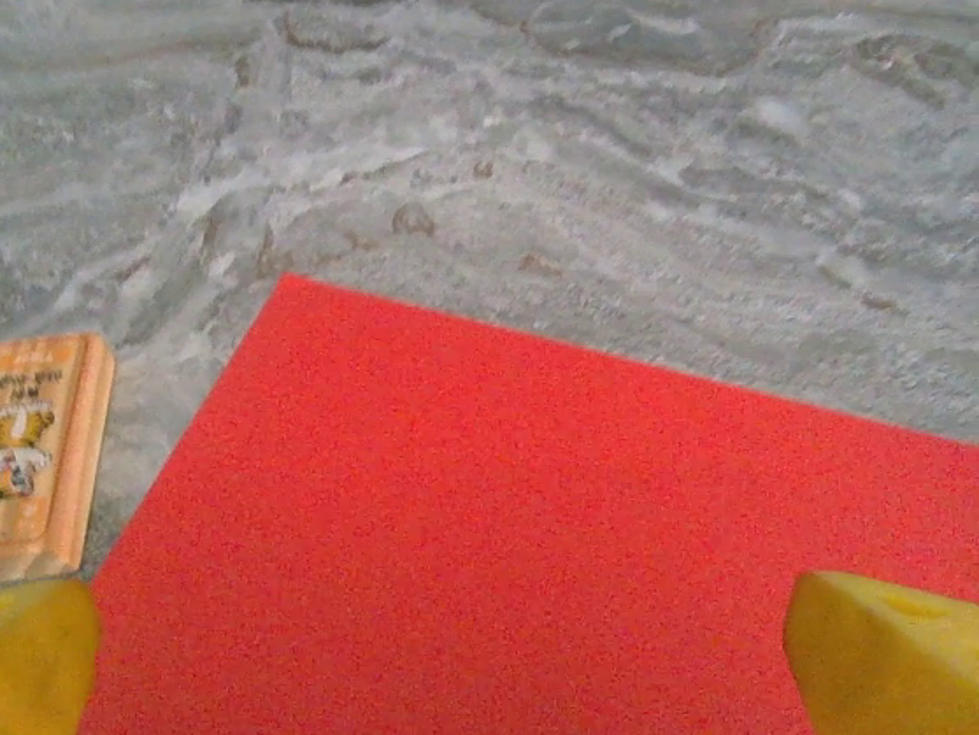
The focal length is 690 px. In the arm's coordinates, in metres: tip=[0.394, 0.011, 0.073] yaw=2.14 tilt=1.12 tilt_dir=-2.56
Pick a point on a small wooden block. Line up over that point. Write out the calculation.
Small wooden block: pixel (21, 456)
Where the gripper would land: (442, 708)
Offset right in the image ≈ -0.099 m
Offset up in the image ≈ 0.050 m
Image right, in the arm's axes = (cos(yaw), sin(yaw)) = (cos(2.14), sin(2.14)) = (-0.539, 0.842)
Image up, in the arm's axes = (-sin(yaw), cos(yaw)) = (-0.842, -0.539)
Move = offset right × image right + offset up × image up = -0.099 × (-0.539, 0.842) + 0.050 × (-0.842, -0.539) = (0.011, -0.110) m
New position = tip + move = (0.394, 0.011) + (0.011, -0.110) = (0.405, -0.099) m
Distance to move = √(0.011² + (-0.110)²) = 0.111 m
Lined up already (within 0.02 m)? 0.111 ≥ 0.02, so no
